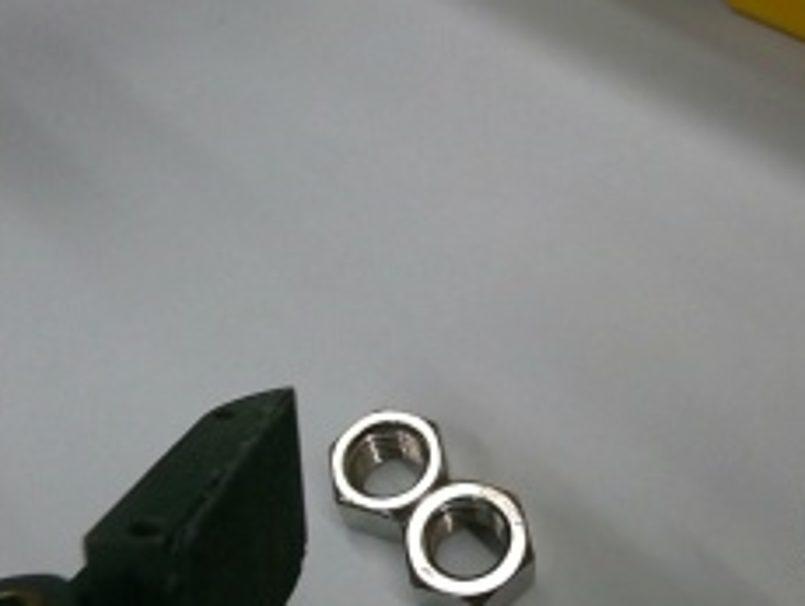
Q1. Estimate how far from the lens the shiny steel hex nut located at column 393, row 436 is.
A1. Estimated at 142mm.

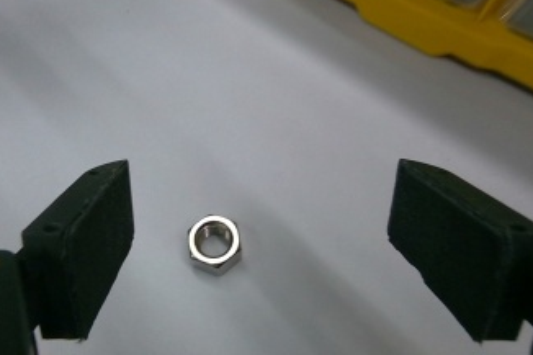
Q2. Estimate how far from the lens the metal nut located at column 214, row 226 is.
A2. Estimated at 147mm.

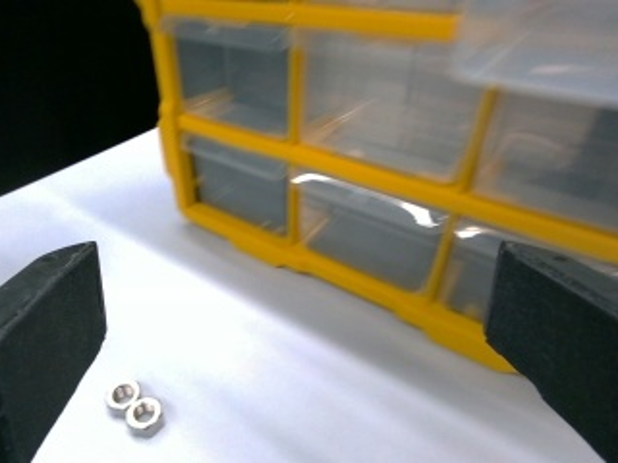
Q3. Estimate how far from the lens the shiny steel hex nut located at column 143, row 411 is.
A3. Estimated at 275mm.

